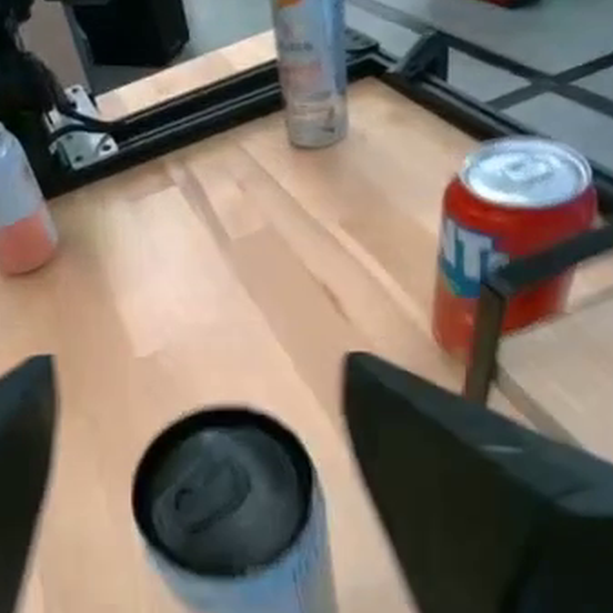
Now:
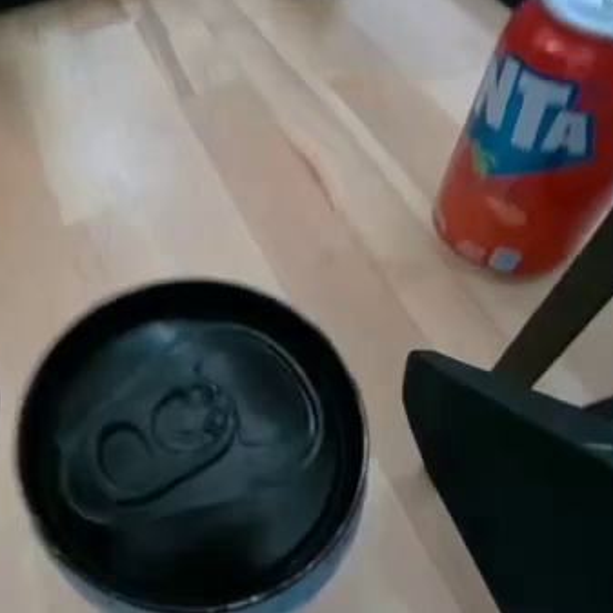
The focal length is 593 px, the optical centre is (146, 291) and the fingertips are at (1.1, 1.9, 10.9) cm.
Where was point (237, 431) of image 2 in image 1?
[250, 488]
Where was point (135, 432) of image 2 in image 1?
[194, 493]
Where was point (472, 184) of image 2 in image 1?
[448, 303]
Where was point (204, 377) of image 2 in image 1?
[231, 461]
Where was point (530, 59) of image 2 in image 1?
[461, 220]
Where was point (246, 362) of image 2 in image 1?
[256, 453]
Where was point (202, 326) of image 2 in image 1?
[231, 435]
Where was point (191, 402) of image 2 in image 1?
[225, 475]
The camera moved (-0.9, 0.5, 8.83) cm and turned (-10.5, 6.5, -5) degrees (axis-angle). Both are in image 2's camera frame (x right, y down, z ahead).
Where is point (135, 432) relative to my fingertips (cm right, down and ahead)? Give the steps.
Match in image 1: (194, 493)
Lens distortion: small
Corrected for the turn = (194, 493) rotated by (10.5, -6.5, 5) degrees = (114, 378)
Parallax in y = 378 − 432 = -54 px
Pixels from centre = 378 − 291 = 87 px
Depth = (focal length × move down − pixels from centre × move ahead) ÷ parallax = (593 × 0.5 − 87 × 8.83) ÷ (-54) = (296.5 − 768.21) ÷ (-54) = -471.71 ÷ (-54) = 8.7 cm
Right of the camera = (x − centre x) × depth ÷ focal length = (135 − 146) × 8.7 ÷ 593 = -0.2 cm
Down from the camera = (y − centre y) × depth ÷ focal length = (432 − 291) × 8.7 ÷ 593 = 2.1 cm
Offset = (right, down, depth) − fingertips = (-0.2, 2.1, 8.7) − (1.1, 1.9, 10.9) = (-1.3, 0.2, -2.2) cm
Between the fingers? yes
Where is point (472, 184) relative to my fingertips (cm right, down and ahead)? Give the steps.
Match in image 1: (448, 303)
Lens distortion: small
Corrected for the turn = (448, 303) rotated by (10.5, -6.5, 5) degrees = (372, 218)
Parallax in x = 372 − 472 = -100 px
Pixels from centre = 372 − 146 = 226 px
Depth = (focal length × move right − pixels from centre × move ahead) ÷ parallax = (593 × (-0.9) − 226 × 8.83) ÷ (-100) = (-533.7 − 1995.58) ÷ (-100) = -2529.28 ÷ (-100) = 25.3 cm
Right of the camera = (x − centre x) × depth ÷ focal length = (472 − 146) × 25.3 ÷ 593 = 13.9 cm
Down from the camera = (y − centre y) × depth ÷ focal length = (184 − 291) × 25.3 ÷ 593 = -4.6 cm
Offset = (right, down, depth) − fingertips = (13.9, -4.6, 25.3) − (1.1, 1.9, 10.9) = (12.8, -6.5, 14.4) cm
Between the fingers? no
